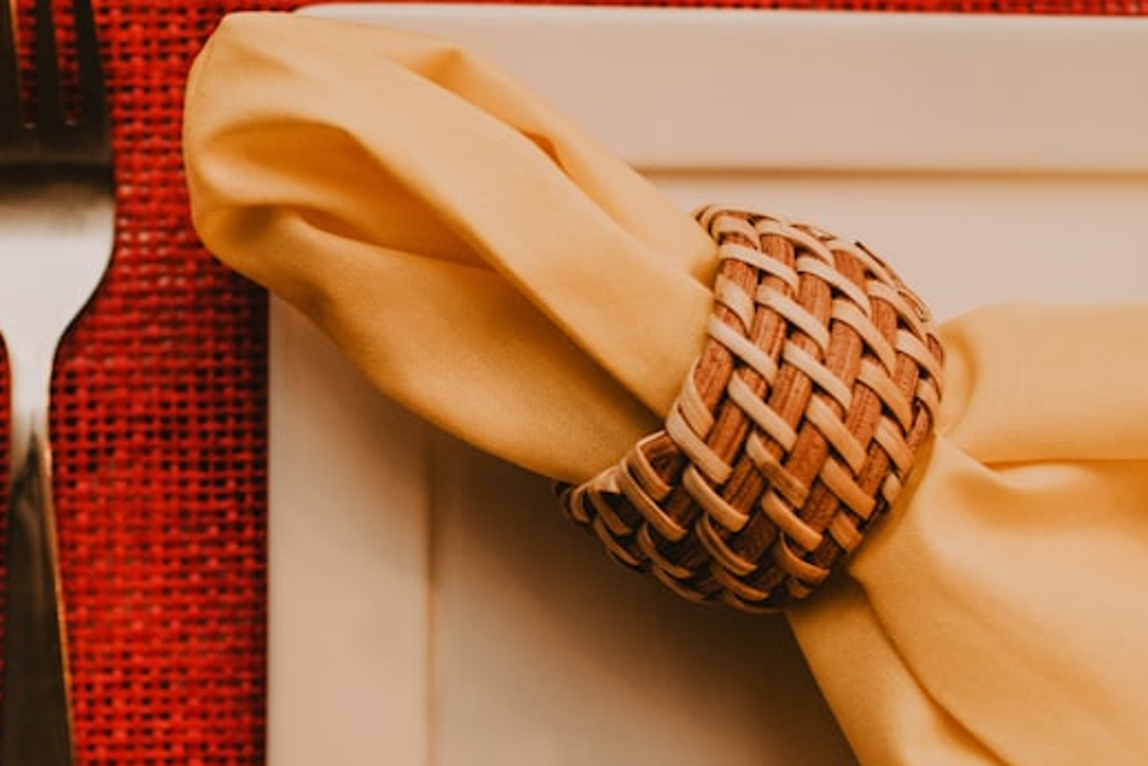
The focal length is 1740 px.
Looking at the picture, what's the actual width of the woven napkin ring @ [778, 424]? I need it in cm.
3.3 centimeters

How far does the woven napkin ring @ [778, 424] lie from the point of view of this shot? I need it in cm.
23.1 centimeters

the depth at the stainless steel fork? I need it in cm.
28.8 centimeters

